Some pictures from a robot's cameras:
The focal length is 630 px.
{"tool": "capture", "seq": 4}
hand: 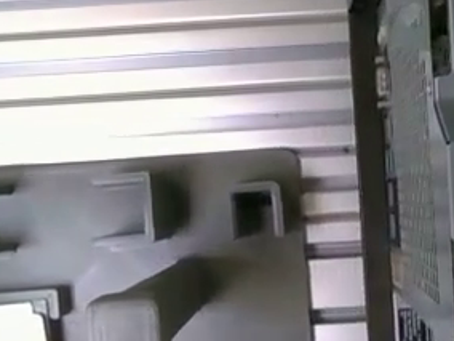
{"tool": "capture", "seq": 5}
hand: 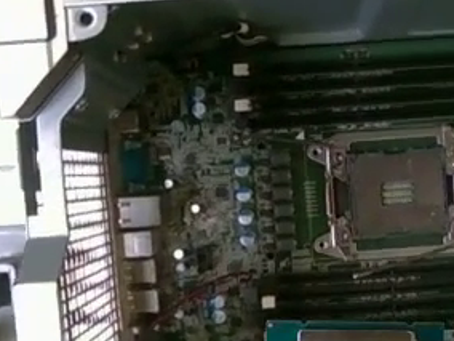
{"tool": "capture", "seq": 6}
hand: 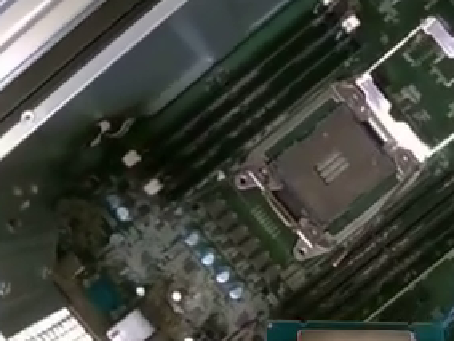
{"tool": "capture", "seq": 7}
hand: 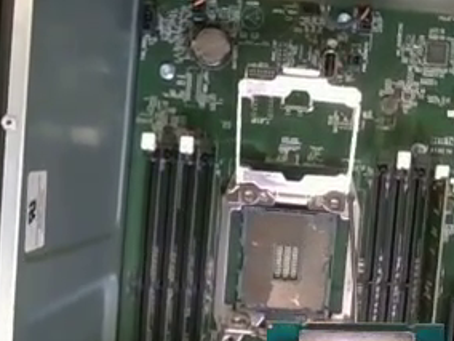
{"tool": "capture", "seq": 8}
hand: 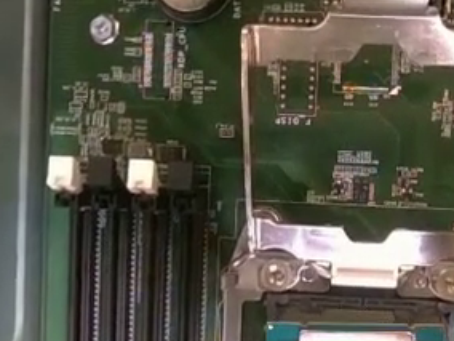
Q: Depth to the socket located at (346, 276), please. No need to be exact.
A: 163 mm
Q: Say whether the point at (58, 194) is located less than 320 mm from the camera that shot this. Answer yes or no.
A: yes
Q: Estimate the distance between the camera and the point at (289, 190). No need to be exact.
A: 171 mm
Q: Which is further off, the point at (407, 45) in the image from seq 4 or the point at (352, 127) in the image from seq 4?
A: the point at (352, 127) in the image from seq 4
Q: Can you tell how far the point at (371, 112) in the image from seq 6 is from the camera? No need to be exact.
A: 366 mm
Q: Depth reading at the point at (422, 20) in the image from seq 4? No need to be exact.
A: 220 mm
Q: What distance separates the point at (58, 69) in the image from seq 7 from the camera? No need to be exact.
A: 241 mm
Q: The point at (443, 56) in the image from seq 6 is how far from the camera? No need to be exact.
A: 367 mm
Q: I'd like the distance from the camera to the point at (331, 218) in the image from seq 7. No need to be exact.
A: 340 mm
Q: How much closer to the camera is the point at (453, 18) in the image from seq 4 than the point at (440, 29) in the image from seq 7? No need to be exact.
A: 119 mm
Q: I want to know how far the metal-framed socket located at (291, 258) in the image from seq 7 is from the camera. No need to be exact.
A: 344 mm
